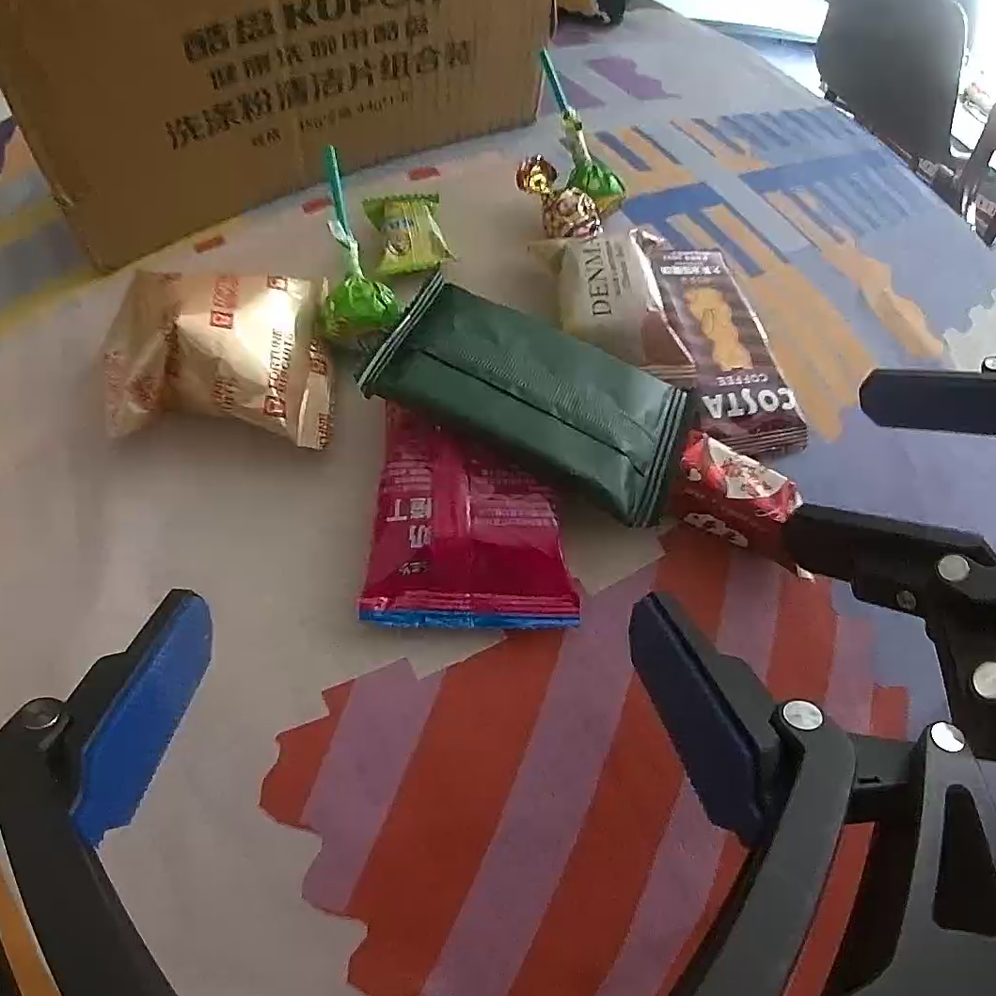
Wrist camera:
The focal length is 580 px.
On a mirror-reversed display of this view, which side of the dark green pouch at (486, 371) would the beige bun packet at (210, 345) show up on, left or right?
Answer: right
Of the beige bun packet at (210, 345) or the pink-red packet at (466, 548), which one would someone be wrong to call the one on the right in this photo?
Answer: the beige bun packet
